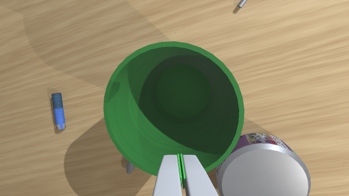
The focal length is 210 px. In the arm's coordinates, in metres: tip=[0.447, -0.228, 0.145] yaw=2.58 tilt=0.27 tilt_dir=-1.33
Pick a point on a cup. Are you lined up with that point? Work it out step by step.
Cup: at (173, 106)
Going straight down, the gripper lands at: (191, 105)
Gap right in the picture ≈ -0.020 m
Gap up in the picture ≈ -0.002 m
Picture right, in the arm's axes = (cos(yaw), sin(yaw)) = (cos(2.58), sin(2.58)) = (-0.846, 0.533)
Picture up, in the arm's axes = (-sin(yaw), cos(yaw)) = (-0.533, -0.846)
Move = gap right × picture right + gap up × picture up = -0.020 × (-0.846, 0.533) + (-0.002) × (-0.533, -0.846) = (0.018, -0.009) m
Target = tip + move = (0.447, -0.228) + (0.018, -0.009) = (0.465, -0.237) m
Length of the move = √(0.018² + (-0.009)²) = 0.02012 m
Lined up (within 0.02 m)? 0.02012 ≥ 0.02, so no
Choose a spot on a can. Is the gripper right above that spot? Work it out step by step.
Can: at (263, 179)
Going straight down, the gripper lands at: (191, 105)
Gap right in the picture ≈ 0.071 m
Gap up in the picture ≈ -0.060 m
Picture right, in the arm's axes = (cos(yaw), sin(yaw)) = (cos(2.58), sin(2.58)) = (-0.846, 0.533)
Picture up, in the arm's axes = (-sin(yaw), cos(yaw)) = (-0.533, -0.846)
Move = gap right × picture right + gap up × picture up = 0.071 × (-0.846, 0.533) + (-0.060) × (-0.533, -0.846) = (-0.028, 0.089) m
Target = tip + move = (0.447, -0.228) + (-0.028, 0.089) = (0.419, -0.139) m
Length of the move = √((-0.028)² + 0.089²) = 0.093 m
Lined up (within 0.02 m)? 0.093 ≥ 0.02, so no
